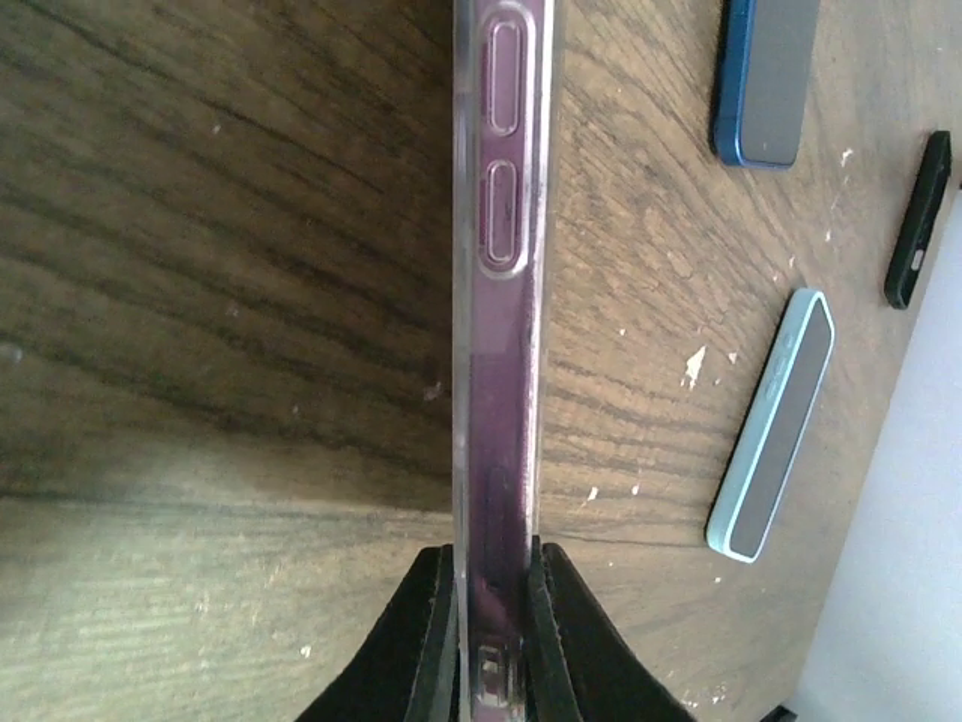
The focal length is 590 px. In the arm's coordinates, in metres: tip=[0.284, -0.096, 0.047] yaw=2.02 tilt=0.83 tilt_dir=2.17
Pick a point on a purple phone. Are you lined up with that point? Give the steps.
Purple phone: pixel (505, 41)
Where the gripper would land, going straight down: (341, 490)
Offset right in the image ≈ -0.001 m
Offset up in the image ≈ 0.076 m
Image right, in the arm's axes = (cos(yaw), sin(yaw)) = (cos(2.02), sin(2.02)) = (-0.434, 0.901)
Image up, in the arm's axes = (-sin(yaw), cos(yaw)) = (-0.901, -0.434)
Move = offset right × image right + offset up × image up = -0.001 × (-0.434, 0.901) + 0.076 × (-0.901, -0.434) = (-0.068, -0.034) m
New position = tip + move = (0.284, -0.096) + (-0.068, -0.034) = (0.216, -0.130) m
Distance to move = √((-0.068)² + (-0.034)²) = 0.076 m
Lined up (within 0.02 m)? 0.076 ≥ 0.02, so no
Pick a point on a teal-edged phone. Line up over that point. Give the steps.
Teal-edged phone: pixel (749, 495)
Where the gripper would land, going straight down: (341, 490)
Offset right in the image ≈ 0.227 m
Offset up in the image ≈ -0.098 m
Image right, in the arm's axes = (cos(yaw), sin(yaw)) = (cos(2.02), sin(2.02)) = (-0.434, 0.901)
Image up, in the arm's axes = (-sin(yaw), cos(yaw)) = (-0.901, -0.434)
Move = offset right × image right + offset up × image up = 0.227 × (-0.434, 0.901) + (-0.098) × (-0.901, -0.434) = (-0.010, 0.247) m
New position = tip + move = (0.284, -0.096) + (-0.010, 0.247) = (0.274, 0.151) m
Distance to move = √((-0.010)² + 0.247²) = 0.247 m
Lined up before moving (within 0.02 m)? 0.247 ≥ 0.02, so no
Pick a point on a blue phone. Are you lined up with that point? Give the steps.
Blue phone: pixel (770, 36)
Where the gripper would land, going straight down: (341, 490)
Offset right in the image ≈ 0.175 m
Offset up in the image ≈ 0.105 m
Image right, in the arm's axes = (cos(yaw), sin(yaw)) = (cos(2.02), sin(2.02)) = (-0.434, 0.901)
Image up, in the arm's axes = (-sin(yaw), cos(yaw)) = (-0.901, -0.434)
Move = offset right × image right + offset up × image up = 0.175 × (-0.434, 0.901) + 0.105 × (-0.901, -0.434) = (-0.171, 0.112) m
New position = tip + move = (0.284, -0.096) + (-0.171, 0.112) = (0.113, 0.016) m
Distance to move = √((-0.171)² + 0.112²) = 0.204 m
Lined up (within 0.02 m)? 0.204 ≥ 0.02, so no
